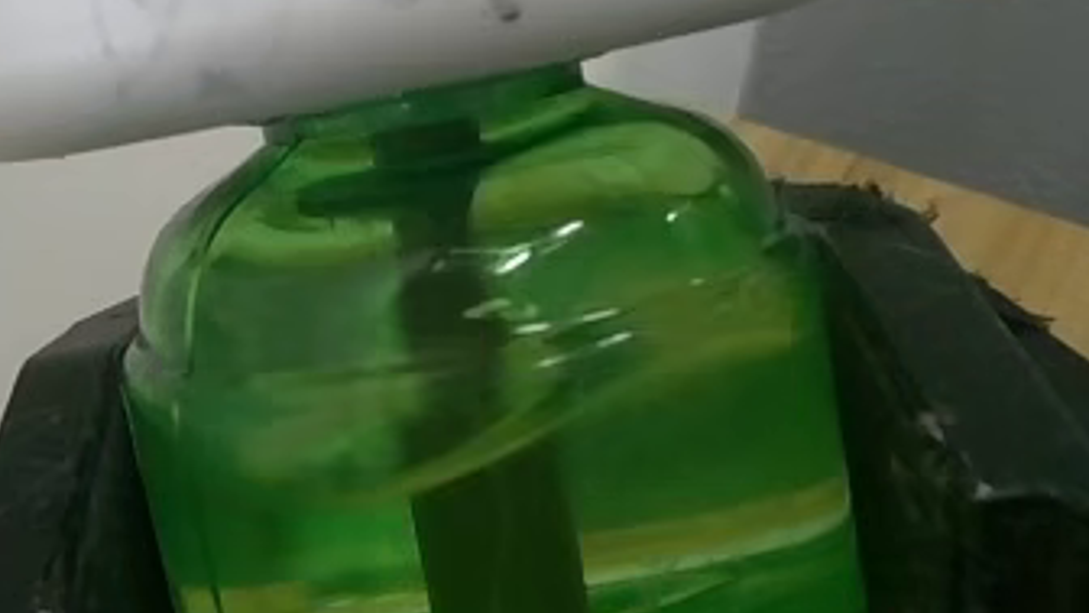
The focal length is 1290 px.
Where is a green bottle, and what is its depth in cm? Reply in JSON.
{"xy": [497, 429], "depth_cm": 6.9}
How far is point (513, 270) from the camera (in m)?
0.070
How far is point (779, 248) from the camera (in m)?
0.076
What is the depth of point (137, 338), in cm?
8.3
